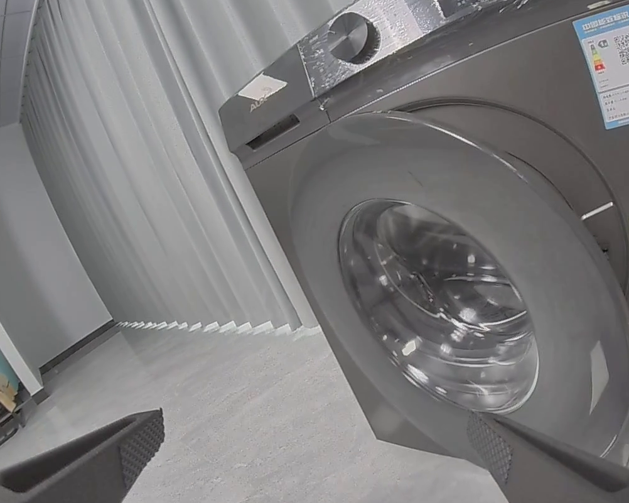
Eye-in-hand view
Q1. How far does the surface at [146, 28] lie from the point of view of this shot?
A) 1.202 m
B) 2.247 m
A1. A

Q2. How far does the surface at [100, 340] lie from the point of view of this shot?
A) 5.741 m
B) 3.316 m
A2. B

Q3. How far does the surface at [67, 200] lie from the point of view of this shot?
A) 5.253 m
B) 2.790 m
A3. B

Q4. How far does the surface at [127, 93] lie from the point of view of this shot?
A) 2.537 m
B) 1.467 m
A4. B

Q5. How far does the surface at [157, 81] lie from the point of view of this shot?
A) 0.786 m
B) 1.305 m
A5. B

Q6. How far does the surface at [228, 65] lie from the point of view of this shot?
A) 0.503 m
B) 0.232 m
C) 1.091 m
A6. C

